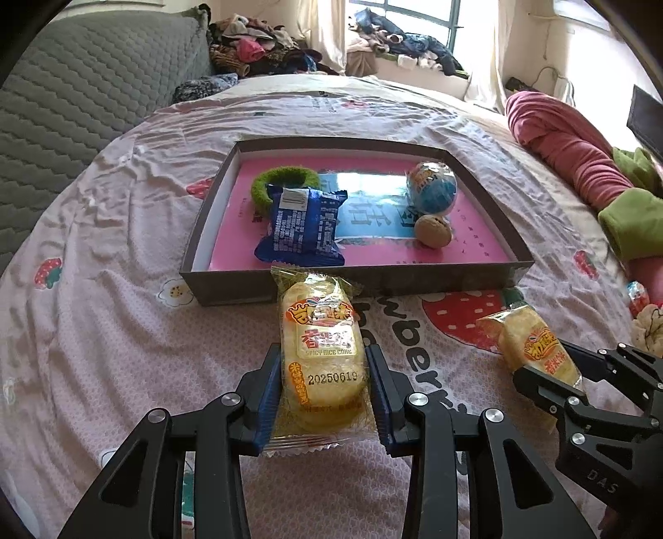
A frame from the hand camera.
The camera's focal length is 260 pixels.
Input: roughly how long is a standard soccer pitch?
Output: it's usually around 100 to 110 metres long.
Input: Which is nearer to the camera, would you say: the dark tray near (232, 290) or the walnut near (433, 231)?
Output: dark tray
Input: Could you estimate how far the spot at (258, 164) is from the camera? Answer in metres. Digits only.
Output: 0.297
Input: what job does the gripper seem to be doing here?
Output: picking up small items, maybe to put in the tray
Input: What distance is the blue-and-white ball near (431, 189) from the camera at? Answer in metres. Digits only.
Output: 0.218
Input: Tell me the distance between the walnut near (433, 231) and the blue snack bag near (302, 226). Answer in metres. Digits only.
Output: 0.112
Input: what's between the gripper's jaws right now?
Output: it has a clear-wrapped, pale yellow snack that looks like a small bread or cake.
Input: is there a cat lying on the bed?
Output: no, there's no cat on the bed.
